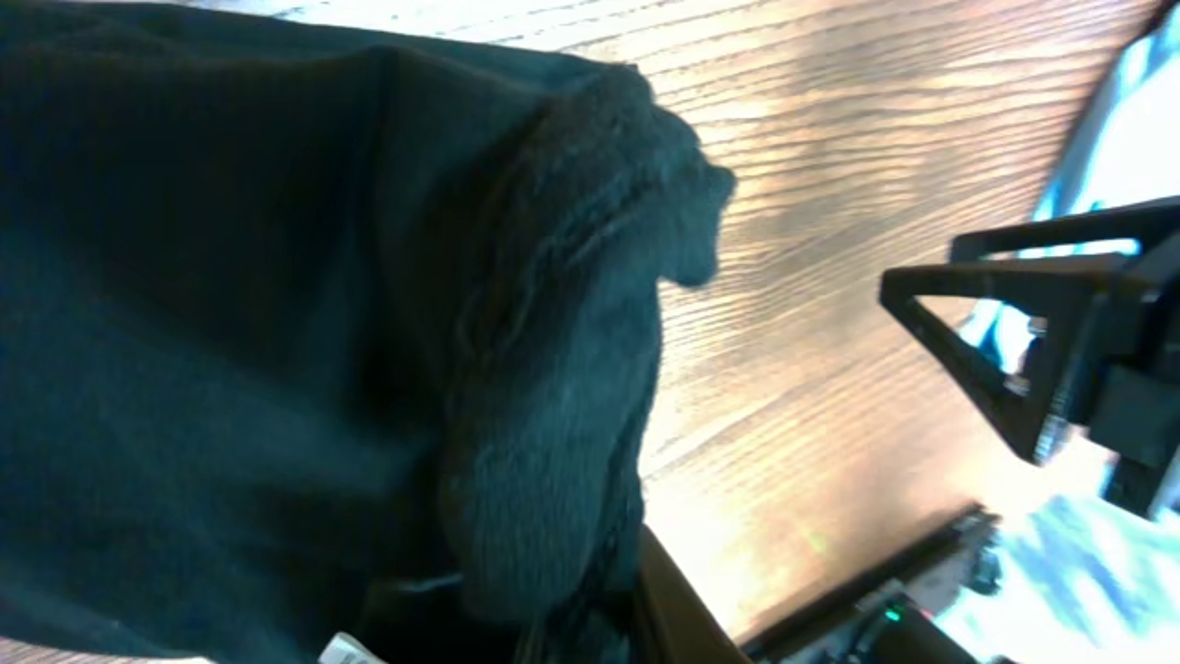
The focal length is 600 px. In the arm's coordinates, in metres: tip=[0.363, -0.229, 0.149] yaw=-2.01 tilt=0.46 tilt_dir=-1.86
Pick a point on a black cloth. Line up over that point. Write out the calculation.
Black cloth: at (351, 227)
Where the gripper would land: (407, 283)
Error right in the picture ≈ -0.018 m
Error up in the picture ≈ 0.026 m
Picture right, in the arm's axes = (cos(yaw), sin(yaw)) = (cos(-2.01), sin(-2.01)) = (-0.425, -0.905)
Picture up, in the arm's axes = (-sin(yaw), cos(yaw)) = (0.905, -0.425)
Move = error right · picture right + error up · picture up = -0.018 · (-0.425, -0.905) + 0.026 · (0.905, -0.425) = (0.031, 0.005) m
Goal = tip + move = (0.363, -0.229) + (0.031, 0.005) = (0.394, -0.224) m
Distance to move = √(0.031² + 0.005²) = 0.031 m
Already lined up (within 0.02 m)? 0.031 ≥ 0.02, so no
